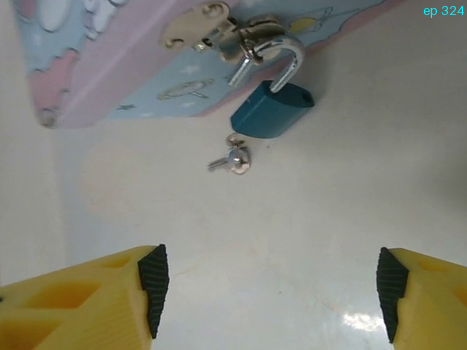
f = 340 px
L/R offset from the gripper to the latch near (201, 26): 1.9cm to the left
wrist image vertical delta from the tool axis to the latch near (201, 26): 6.0cm up
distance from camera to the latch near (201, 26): 8.8cm
